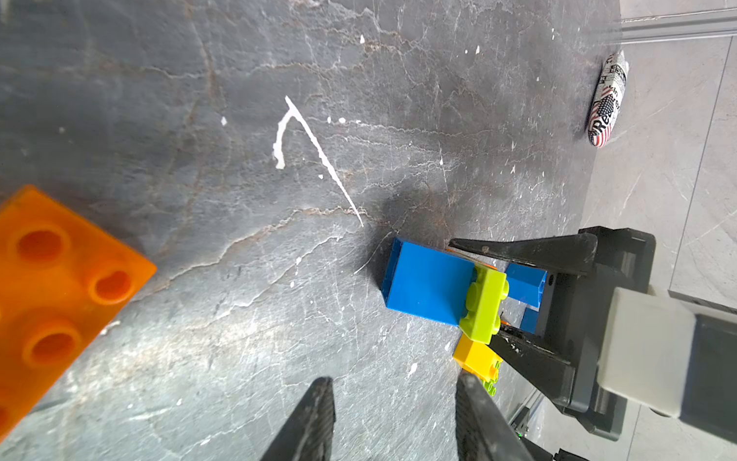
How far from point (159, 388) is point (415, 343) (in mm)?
160

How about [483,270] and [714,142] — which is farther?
[714,142]

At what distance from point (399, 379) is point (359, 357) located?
56 mm

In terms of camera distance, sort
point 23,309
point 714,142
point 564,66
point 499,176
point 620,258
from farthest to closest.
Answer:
1. point 714,142
2. point 564,66
3. point 499,176
4. point 620,258
5. point 23,309

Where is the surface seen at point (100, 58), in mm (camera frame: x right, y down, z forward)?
(-66, -40, 84)

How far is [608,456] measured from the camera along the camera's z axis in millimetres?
717

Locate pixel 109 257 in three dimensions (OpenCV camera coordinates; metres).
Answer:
(-0.064, 0.006, 0.088)

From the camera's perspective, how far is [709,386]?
0.083 metres

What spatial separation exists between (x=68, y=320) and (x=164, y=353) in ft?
0.108

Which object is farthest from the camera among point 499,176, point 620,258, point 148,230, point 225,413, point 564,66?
point 564,66

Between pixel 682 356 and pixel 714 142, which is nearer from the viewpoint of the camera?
pixel 682 356

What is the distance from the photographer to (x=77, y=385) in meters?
0.098

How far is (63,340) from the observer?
86 millimetres

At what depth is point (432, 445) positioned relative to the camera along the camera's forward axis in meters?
0.301

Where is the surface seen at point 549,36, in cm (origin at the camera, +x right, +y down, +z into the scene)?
(18.5, -18.5, 30.9)

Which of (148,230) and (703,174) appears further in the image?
(703,174)

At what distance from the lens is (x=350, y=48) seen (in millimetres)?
137

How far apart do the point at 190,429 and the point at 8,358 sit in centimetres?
6.2

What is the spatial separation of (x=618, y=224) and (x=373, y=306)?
75.2 cm

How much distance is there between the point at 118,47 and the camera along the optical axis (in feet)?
0.282

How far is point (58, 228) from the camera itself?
7.9 centimetres

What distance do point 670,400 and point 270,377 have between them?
0.140m

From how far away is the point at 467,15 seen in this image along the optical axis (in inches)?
7.63
